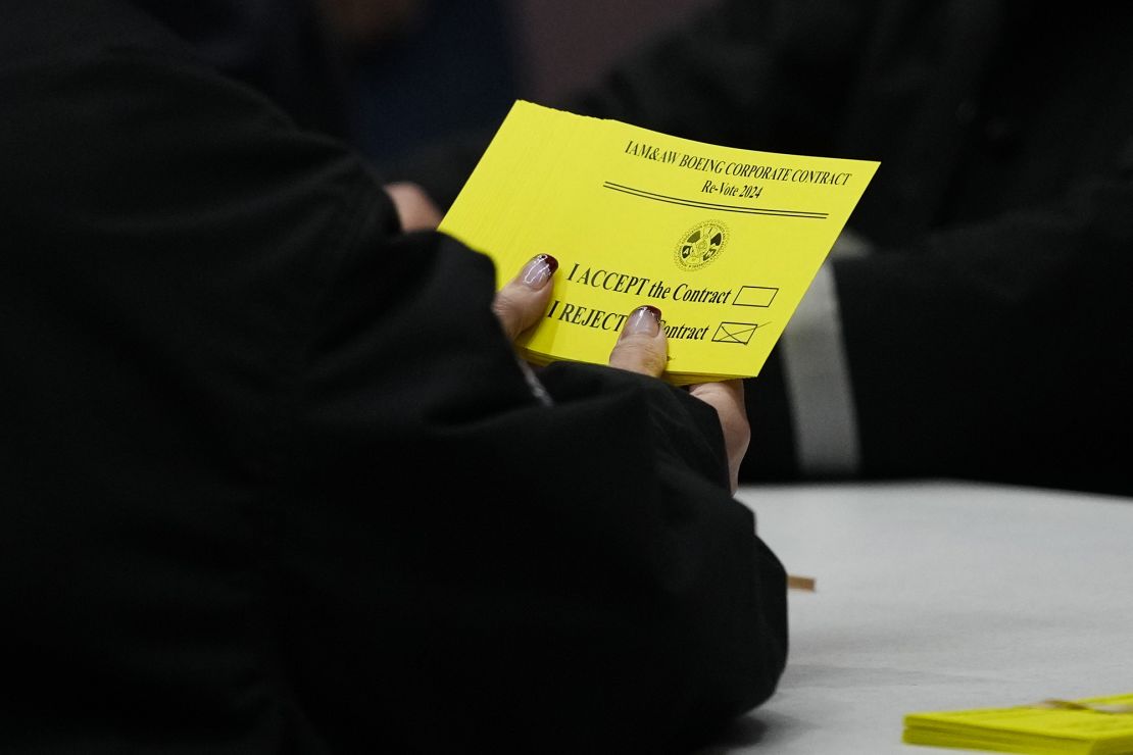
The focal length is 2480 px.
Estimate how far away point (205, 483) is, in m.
0.716
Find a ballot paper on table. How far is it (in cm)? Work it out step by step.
Pixel: (654, 234)
Edges: (453, 203), (821, 260)
Size in the image = sqrt((821 - 453)**2 + (260 - 203)**2) = 372 px
True size ~ 13.3 cm
Distance from the camera = focal length * true size / size in the image = 2480 * 13.3 / 372 = 88.7 cm
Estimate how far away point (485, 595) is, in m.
0.742
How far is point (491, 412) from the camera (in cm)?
73.9
